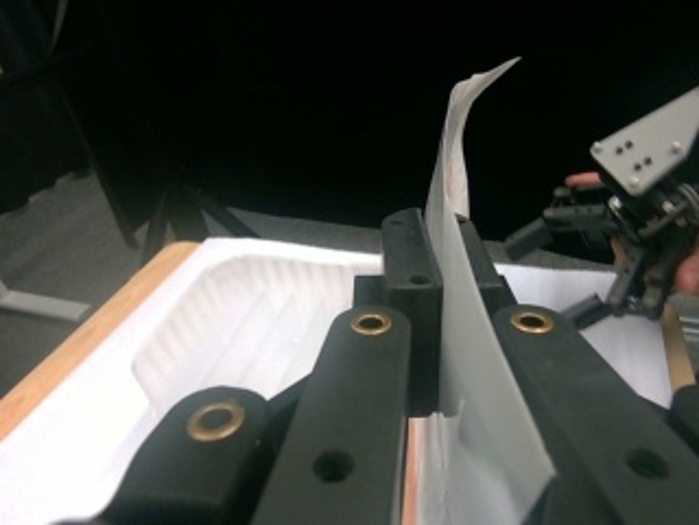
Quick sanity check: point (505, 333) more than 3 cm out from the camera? yes
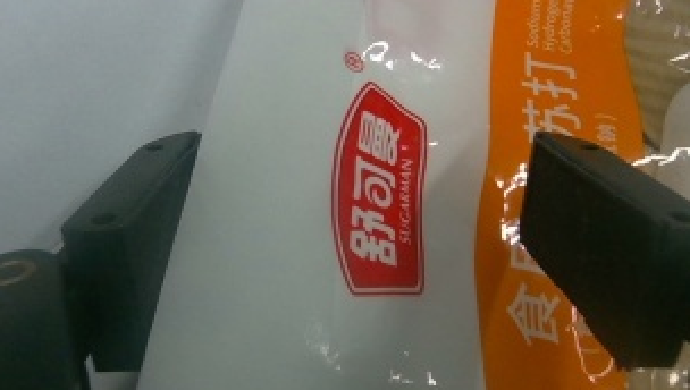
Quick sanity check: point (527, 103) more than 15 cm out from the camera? no
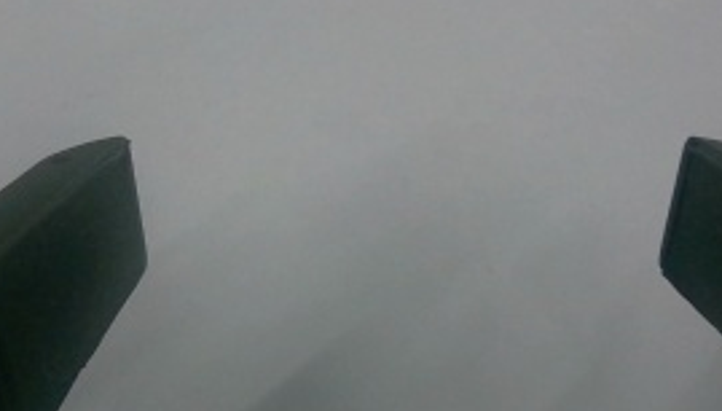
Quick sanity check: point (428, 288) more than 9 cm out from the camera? yes
